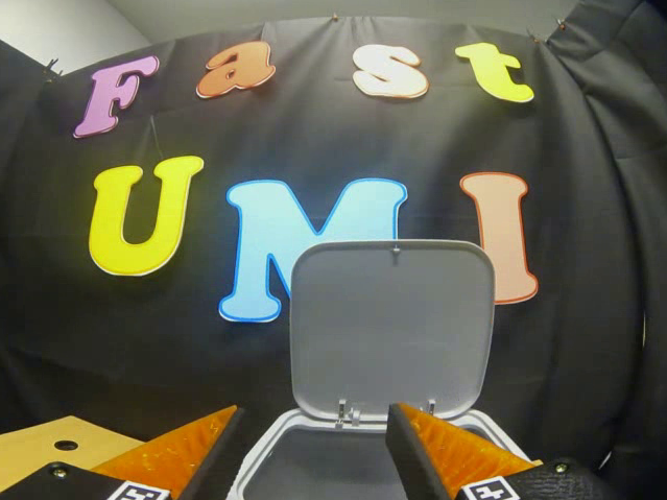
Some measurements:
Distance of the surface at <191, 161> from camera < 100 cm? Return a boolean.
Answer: true
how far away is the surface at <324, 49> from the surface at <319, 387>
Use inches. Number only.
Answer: 33.2
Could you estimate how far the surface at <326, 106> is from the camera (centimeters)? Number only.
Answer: 66.2
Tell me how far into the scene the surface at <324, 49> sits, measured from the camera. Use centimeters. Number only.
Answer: 71.0
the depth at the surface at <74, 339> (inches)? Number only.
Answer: 22.2
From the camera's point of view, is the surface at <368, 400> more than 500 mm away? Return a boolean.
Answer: false
